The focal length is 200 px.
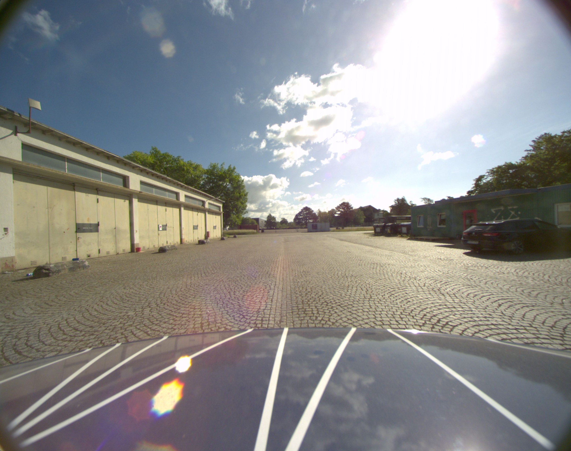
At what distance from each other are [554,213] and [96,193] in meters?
23.2

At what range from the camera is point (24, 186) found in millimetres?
7577

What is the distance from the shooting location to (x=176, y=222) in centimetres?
1797

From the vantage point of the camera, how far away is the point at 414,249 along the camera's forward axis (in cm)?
1179

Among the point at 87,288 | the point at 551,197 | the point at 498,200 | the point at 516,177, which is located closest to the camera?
the point at 87,288

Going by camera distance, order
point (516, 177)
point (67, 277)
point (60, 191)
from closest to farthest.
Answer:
point (67, 277), point (60, 191), point (516, 177)

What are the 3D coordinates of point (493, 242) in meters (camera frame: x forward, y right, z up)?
(8.31, 8.56, -0.60)

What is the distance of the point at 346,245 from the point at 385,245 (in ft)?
8.61

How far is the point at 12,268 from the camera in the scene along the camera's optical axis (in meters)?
7.06

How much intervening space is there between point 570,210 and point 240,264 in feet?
57.3

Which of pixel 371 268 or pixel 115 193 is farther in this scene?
pixel 115 193

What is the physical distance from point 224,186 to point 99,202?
23840 millimetres

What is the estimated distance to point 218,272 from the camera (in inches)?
292

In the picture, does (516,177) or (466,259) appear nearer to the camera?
(466,259)

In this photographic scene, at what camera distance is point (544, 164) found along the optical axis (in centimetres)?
2735

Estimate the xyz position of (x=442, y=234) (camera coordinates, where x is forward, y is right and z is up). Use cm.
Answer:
(1667, 1297, -54)

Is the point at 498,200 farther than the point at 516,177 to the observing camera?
No

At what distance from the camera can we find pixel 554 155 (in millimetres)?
26097

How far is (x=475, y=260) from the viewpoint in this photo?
315 inches

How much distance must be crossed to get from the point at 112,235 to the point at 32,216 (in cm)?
369

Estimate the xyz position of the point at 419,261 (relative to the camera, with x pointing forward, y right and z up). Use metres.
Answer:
(8.26, 5.49, -1.38)

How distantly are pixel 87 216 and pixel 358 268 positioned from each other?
12.9 m

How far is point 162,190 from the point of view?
53.1ft
